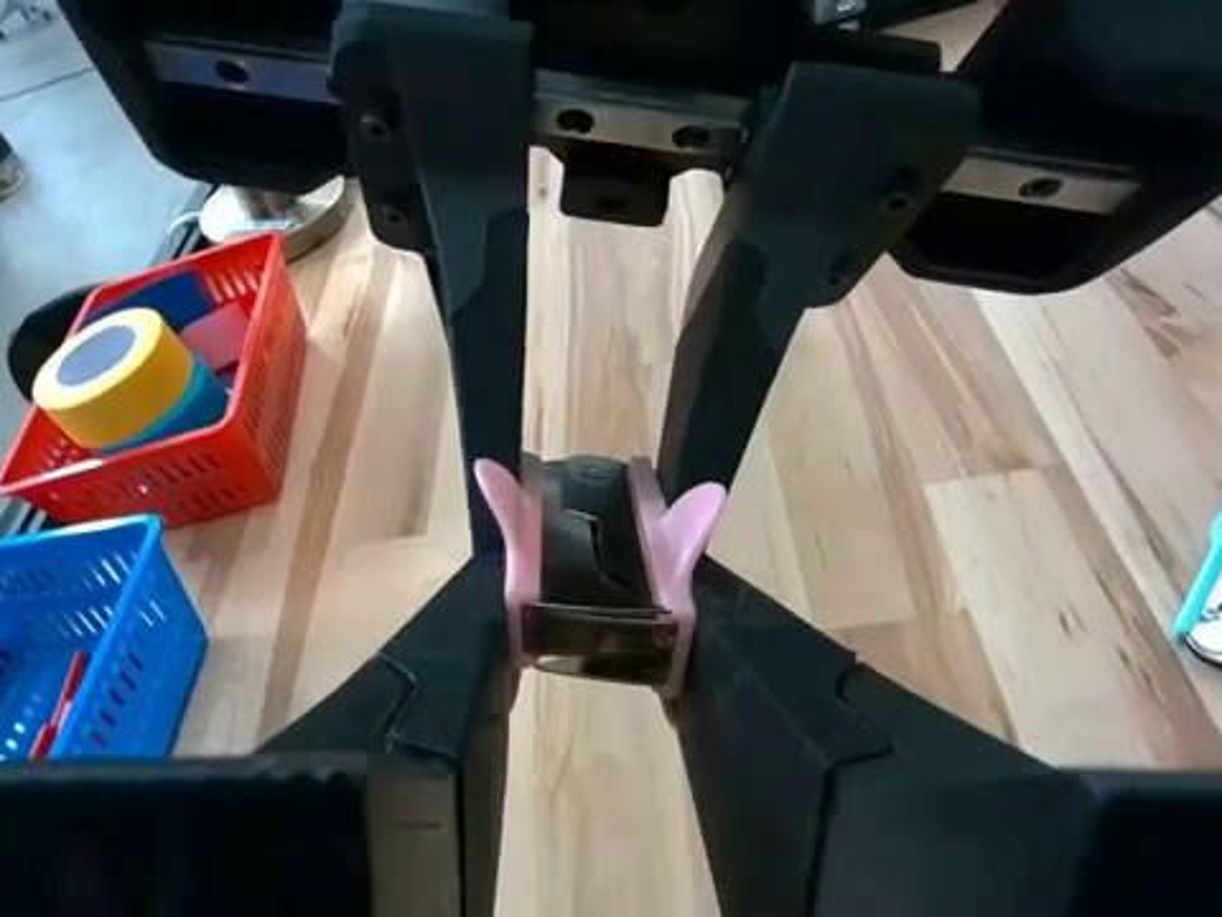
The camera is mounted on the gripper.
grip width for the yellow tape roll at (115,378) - 6 cm
